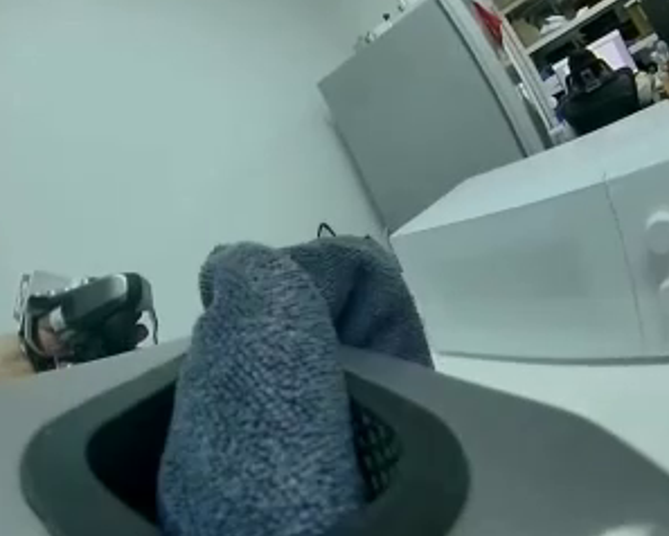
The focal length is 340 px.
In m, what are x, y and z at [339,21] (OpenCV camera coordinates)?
(0.068, -1.168, 1.366)

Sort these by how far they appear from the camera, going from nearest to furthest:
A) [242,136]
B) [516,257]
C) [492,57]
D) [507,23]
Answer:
[516,257] → [492,57] → [242,136] → [507,23]

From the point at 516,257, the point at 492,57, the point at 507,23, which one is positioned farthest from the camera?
the point at 507,23

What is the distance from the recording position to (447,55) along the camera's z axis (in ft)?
2.684

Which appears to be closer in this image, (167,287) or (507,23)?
(167,287)

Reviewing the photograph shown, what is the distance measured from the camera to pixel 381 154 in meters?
1.081

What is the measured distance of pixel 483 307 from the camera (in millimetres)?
610

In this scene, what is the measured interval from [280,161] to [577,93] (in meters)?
1.951

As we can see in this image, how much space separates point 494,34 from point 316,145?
0.726 m

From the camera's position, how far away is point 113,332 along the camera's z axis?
0.874ft

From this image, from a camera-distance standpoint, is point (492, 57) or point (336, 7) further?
point (336, 7)

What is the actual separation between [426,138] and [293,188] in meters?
0.473

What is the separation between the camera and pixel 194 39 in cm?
95.8

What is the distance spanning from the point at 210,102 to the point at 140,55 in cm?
29.6

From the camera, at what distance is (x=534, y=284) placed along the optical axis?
528 mm

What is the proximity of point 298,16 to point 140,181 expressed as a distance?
104.2cm

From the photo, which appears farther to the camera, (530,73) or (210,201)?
(530,73)

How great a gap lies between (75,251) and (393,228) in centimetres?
100.0

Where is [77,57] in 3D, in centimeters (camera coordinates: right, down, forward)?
(-79.6, -62.6, 72.6)

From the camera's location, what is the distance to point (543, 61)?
2551 mm

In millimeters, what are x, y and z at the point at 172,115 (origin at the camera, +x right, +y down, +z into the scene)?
(-507, -467, 911)

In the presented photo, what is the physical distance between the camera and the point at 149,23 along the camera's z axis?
2.820 feet

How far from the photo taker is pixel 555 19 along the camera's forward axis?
2.214m
